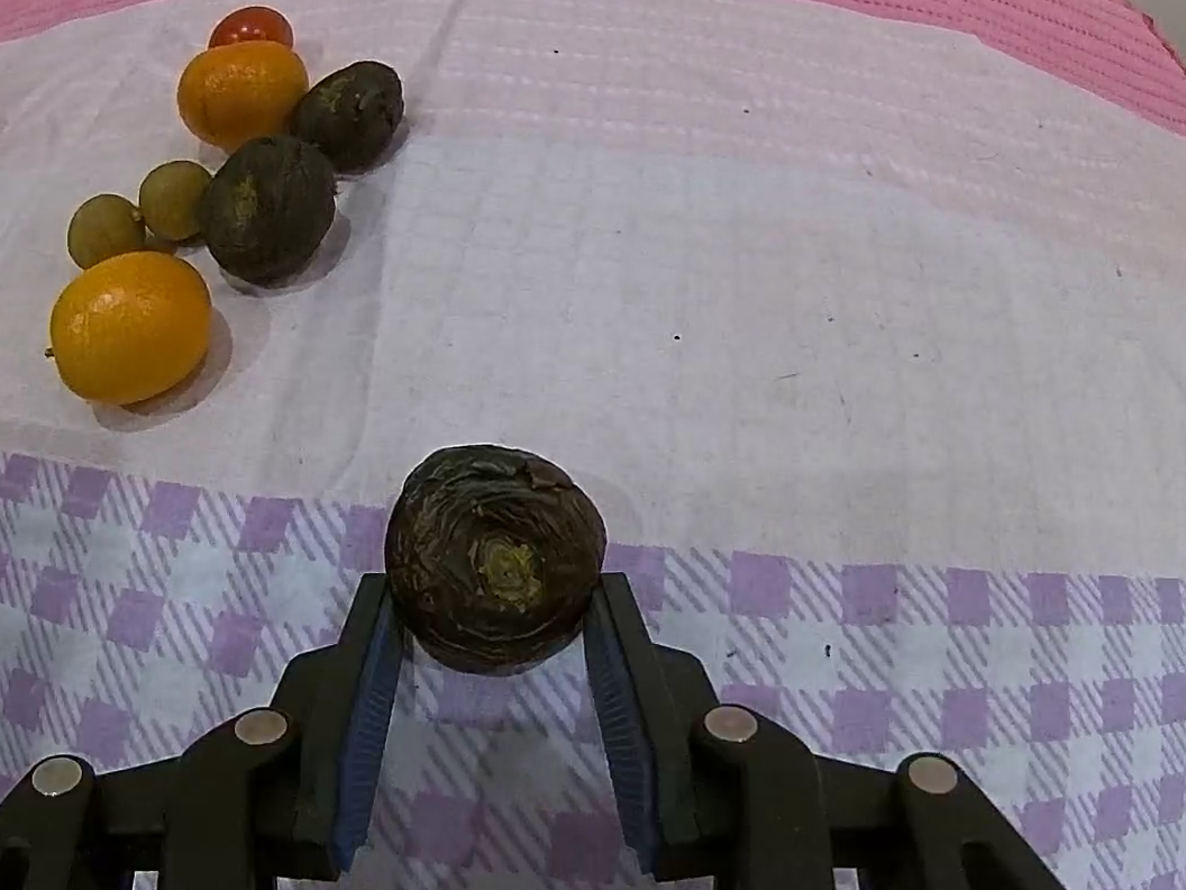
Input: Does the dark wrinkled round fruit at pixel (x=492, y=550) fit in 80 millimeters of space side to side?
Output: yes
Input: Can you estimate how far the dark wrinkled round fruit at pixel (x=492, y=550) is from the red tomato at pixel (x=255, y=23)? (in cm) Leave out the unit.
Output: 20
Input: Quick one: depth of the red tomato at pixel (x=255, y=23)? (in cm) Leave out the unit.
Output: 20
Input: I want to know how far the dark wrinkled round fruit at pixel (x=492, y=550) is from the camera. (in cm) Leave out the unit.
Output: 11
